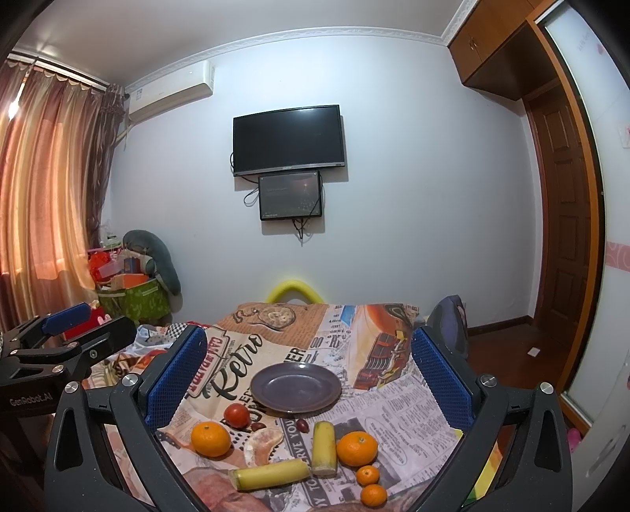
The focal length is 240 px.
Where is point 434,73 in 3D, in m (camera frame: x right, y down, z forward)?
(0.991, -1.462, 1.280)

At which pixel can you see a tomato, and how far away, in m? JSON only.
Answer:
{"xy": [237, 415], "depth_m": 0.358}

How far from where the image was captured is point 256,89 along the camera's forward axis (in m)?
1.44

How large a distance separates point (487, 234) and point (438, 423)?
65.12 inches

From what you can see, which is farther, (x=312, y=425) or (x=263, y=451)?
(x=312, y=425)

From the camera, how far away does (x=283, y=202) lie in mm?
1470

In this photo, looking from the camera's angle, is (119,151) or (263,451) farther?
(119,151)

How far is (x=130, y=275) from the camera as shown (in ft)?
4.37

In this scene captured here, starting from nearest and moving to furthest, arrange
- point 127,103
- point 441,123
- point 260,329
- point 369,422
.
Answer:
1. point 369,422
2. point 260,329
3. point 441,123
4. point 127,103

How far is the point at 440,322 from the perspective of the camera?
1.38 meters

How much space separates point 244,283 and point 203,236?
0.45m

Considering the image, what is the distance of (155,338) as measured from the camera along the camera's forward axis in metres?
0.78

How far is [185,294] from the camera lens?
1.71 m

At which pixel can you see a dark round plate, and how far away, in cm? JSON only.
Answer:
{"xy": [296, 387], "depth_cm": 48.4}

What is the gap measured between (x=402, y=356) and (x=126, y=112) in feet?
9.08

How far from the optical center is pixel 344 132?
1.45 m

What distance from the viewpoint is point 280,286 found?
160.5 centimetres

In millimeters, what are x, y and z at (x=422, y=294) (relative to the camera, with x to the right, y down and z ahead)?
(803, 238, 1562)

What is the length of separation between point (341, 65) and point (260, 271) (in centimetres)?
162.6
